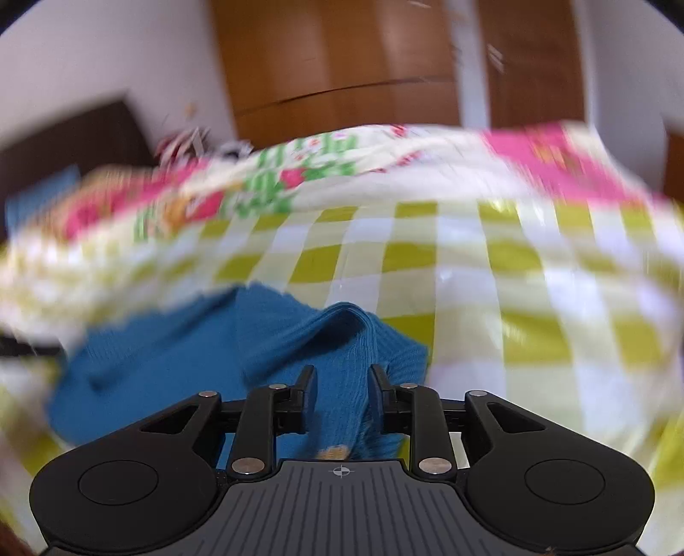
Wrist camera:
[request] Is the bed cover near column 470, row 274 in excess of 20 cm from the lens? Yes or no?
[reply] Yes.
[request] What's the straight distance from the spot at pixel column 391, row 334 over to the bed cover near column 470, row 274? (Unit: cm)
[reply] 12.2 cm.
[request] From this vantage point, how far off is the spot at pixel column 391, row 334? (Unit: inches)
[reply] 8.6 in.
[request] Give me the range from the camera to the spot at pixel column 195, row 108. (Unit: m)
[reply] 1.770 m.
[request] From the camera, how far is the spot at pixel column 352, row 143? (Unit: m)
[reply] 0.886 m.
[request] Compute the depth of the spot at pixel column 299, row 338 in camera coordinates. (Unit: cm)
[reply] 20.5 cm.
